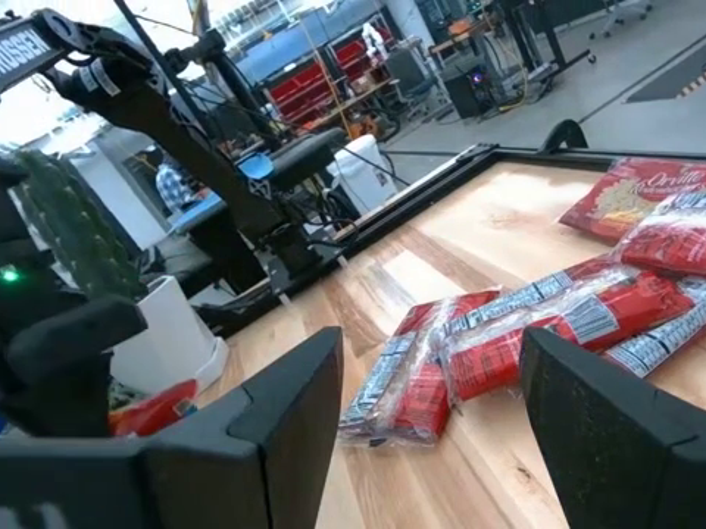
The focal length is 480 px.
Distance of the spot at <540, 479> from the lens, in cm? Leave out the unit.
25.1

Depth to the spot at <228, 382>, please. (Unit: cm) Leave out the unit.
59.7

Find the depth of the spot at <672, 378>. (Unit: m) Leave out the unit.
0.258

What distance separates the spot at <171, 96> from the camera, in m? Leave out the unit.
0.568

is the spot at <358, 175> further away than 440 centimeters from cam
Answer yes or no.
No.

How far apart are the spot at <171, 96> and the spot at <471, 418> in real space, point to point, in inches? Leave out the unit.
19.3

